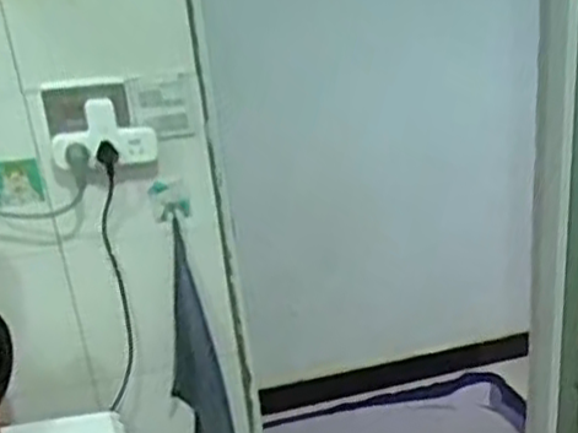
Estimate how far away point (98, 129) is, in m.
1.24
